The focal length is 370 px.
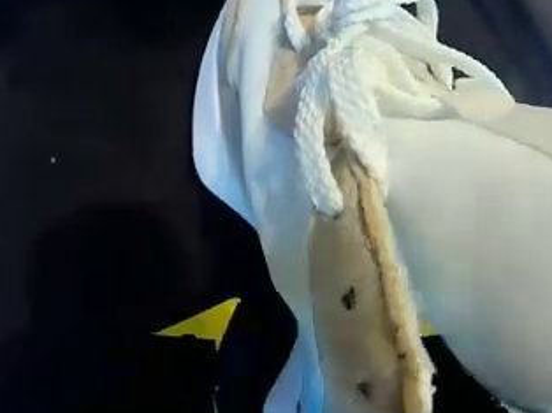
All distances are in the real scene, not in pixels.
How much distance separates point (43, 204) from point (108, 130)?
0.045 metres

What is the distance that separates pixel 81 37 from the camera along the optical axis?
0.157m

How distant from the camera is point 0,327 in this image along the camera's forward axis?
0.124 meters

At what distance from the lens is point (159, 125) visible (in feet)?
0.528

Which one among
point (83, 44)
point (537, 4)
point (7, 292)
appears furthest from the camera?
point (537, 4)

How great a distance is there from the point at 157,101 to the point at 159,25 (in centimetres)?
4.5

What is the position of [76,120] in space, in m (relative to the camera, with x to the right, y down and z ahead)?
(-0.092, -0.037, 0.150)

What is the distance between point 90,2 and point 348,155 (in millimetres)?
177

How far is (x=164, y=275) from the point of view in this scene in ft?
0.494

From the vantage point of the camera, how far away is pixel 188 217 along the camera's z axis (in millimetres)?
158

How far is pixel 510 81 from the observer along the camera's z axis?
0.241m

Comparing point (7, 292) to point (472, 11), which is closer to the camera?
point (7, 292)

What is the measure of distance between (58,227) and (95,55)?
85mm

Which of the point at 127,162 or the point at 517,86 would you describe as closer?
the point at 127,162

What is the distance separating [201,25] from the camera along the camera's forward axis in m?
0.176

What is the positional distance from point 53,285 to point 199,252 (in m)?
0.067

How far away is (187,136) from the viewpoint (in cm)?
16.4

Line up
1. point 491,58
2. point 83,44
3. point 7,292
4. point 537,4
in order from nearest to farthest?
point 7,292, point 83,44, point 491,58, point 537,4

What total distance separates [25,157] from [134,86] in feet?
0.205

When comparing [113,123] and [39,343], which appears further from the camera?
[113,123]

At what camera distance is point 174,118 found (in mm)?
164

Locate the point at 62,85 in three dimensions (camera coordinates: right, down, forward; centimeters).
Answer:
(-10.4, -5.4, 15.0)

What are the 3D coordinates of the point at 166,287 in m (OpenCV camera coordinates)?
(-0.046, 0.035, 0.150)
